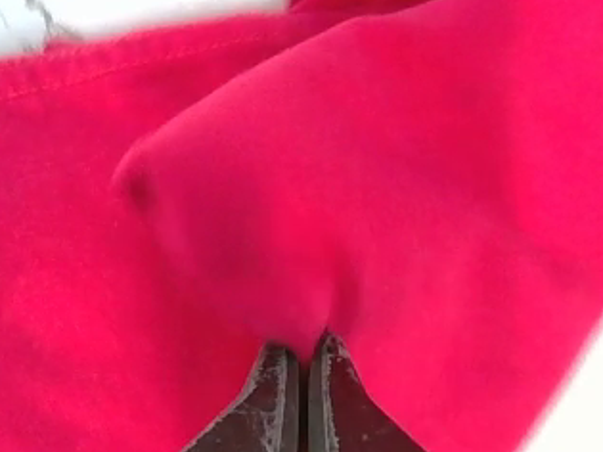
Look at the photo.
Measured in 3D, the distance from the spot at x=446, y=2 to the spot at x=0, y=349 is 5.4 inches.
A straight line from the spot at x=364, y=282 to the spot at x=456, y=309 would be 1.2 inches long.
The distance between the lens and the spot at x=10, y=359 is 7.1 inches.
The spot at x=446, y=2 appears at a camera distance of 7.3 inches.
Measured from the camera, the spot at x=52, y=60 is 7.4 inches away.
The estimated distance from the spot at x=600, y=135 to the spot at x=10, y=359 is 6.2 inches.
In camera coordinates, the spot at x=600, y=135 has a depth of 7.6 inches.
